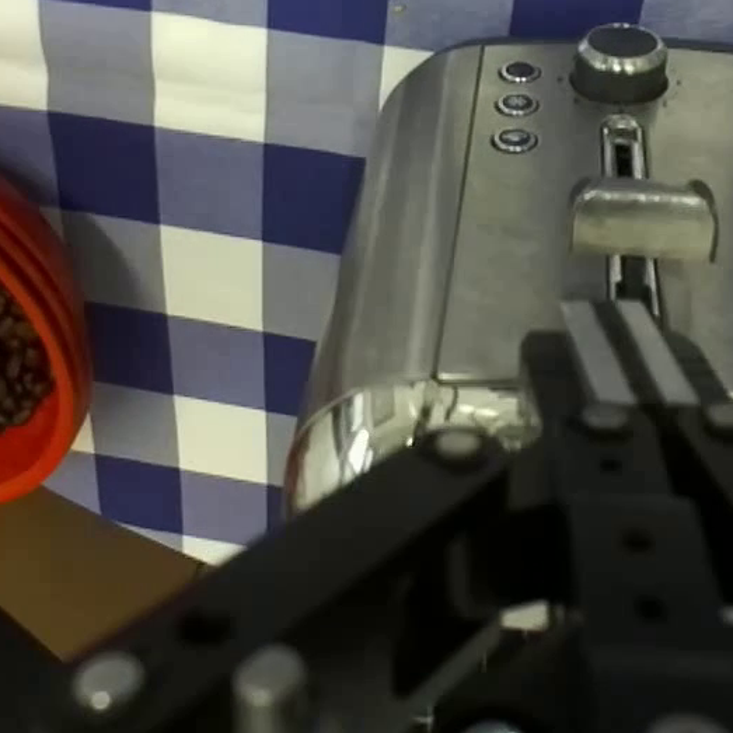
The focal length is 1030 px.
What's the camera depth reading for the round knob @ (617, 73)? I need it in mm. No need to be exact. 279 mm.
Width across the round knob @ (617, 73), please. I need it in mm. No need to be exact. 24 mm.
